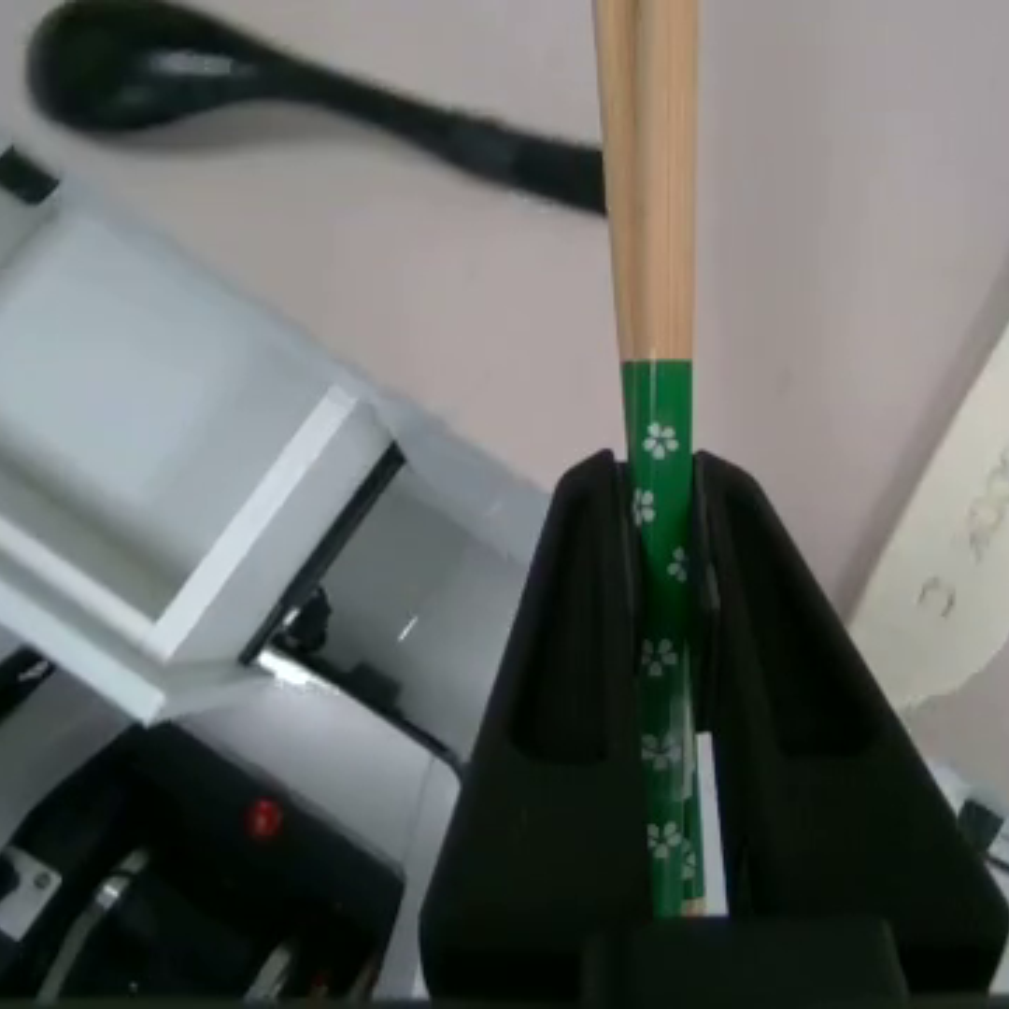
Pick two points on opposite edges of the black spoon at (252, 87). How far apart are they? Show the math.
Actual size ≈ 12.5 cm
Edge pixels: (28, 52), (513, 129)
Size in pixels = √((513 − 28)² + (129 − 52)²) = 491 px
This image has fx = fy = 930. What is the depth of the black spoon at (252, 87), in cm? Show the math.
Distance = focal length × actual size ÷ size in pixels = 930 × 12.5 ÷ 491 = 23.7 cm
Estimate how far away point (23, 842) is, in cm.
74.2
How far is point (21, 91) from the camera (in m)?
0.243
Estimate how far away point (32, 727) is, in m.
0.755
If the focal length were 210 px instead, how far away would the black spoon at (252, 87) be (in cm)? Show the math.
Distance = focal length × actual size ÷ size in pixels = 210 × 12.5 ÷ 491 = 5.3 cm
